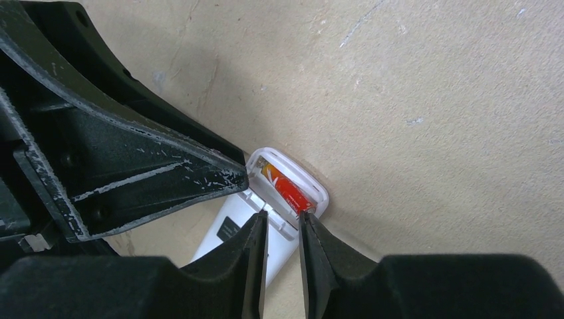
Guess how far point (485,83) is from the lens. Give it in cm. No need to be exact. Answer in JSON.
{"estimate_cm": 13}

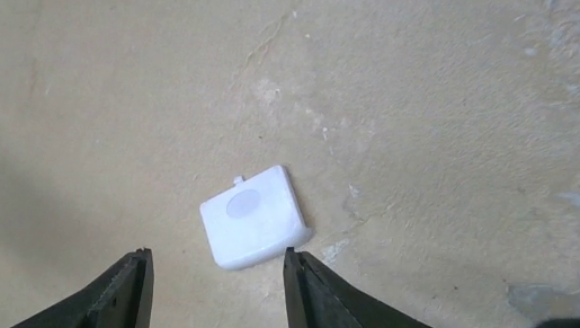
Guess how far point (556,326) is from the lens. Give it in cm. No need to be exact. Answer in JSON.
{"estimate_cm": 4}

